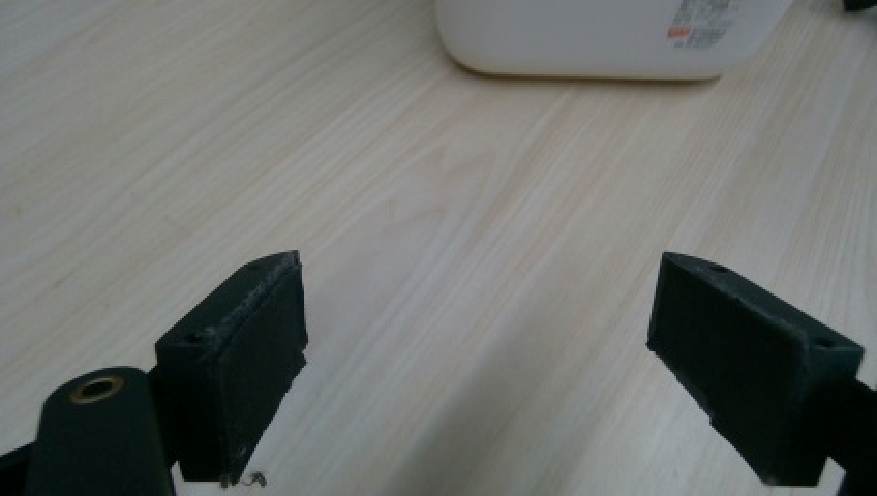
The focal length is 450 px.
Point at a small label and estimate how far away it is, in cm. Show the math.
Pixel: (689, 34)
Opposite edges: (671, 24), (729, 24)
Apparent size = 729 - 671 = 58 px
Physical size: about 2.6 cm
Distance from the camera = focal length * physical size / apparent size = 450 * 2.6 / 58 = 20.2 cm
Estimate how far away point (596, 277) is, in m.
0.186
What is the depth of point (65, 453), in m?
0.051
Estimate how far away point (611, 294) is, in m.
0.182
